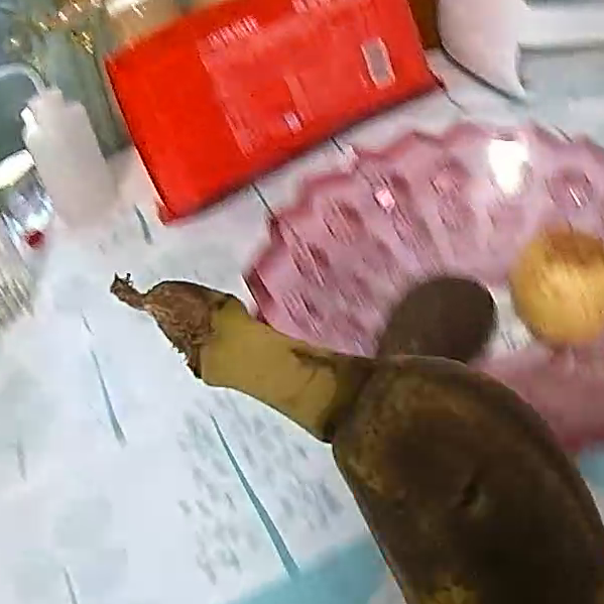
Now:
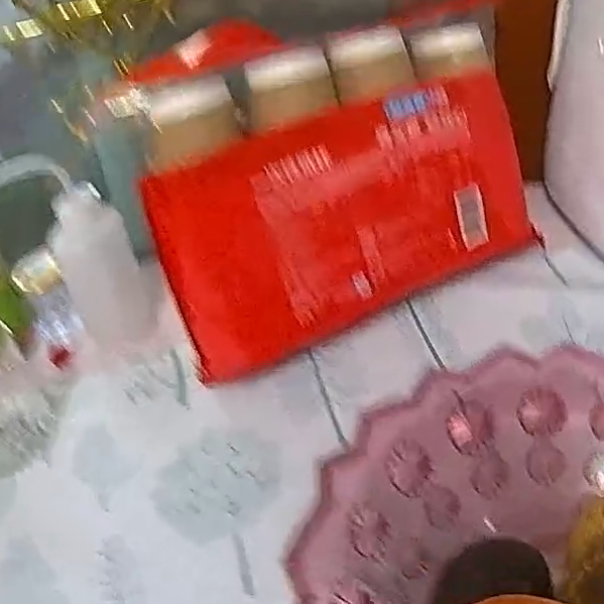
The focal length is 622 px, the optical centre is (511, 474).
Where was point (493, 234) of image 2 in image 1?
[399, 77]
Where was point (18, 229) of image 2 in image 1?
out of view
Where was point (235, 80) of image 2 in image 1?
out of view
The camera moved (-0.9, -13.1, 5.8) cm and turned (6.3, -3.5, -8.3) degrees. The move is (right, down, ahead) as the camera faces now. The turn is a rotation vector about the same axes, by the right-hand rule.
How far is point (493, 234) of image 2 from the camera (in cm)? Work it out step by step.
In image 1: (399, 77)
Lens distortion: too large to triangulate
Estimated depth ≈ 46.3 cm
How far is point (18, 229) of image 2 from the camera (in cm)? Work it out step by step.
In image 1: out of view, so can't triangulate
Estimated depth ≈ 36.0 cm
